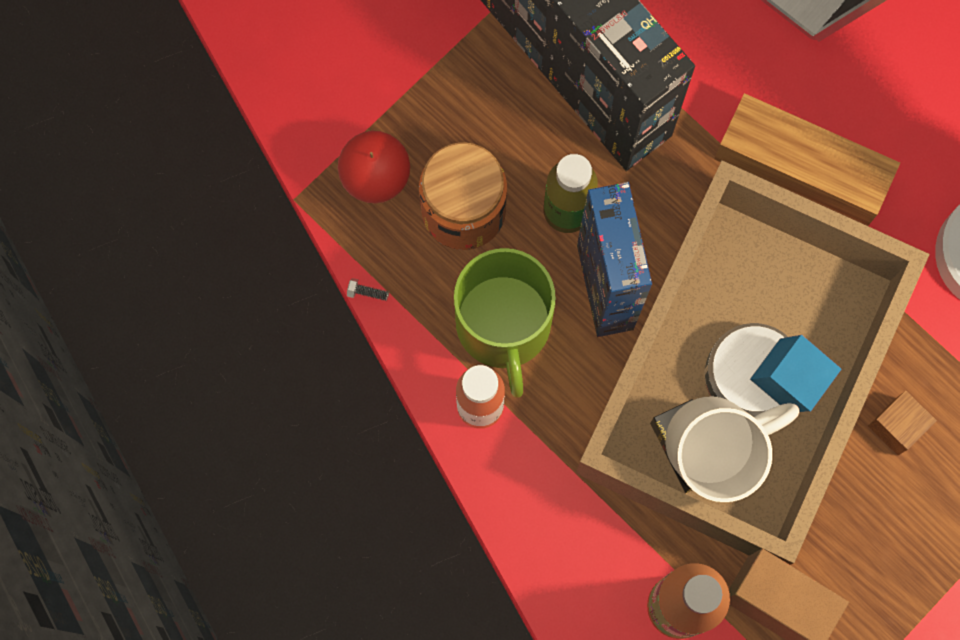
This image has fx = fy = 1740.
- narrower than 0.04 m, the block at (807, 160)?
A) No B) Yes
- A)
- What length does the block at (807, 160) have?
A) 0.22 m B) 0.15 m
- B)
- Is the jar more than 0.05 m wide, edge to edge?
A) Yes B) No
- A)
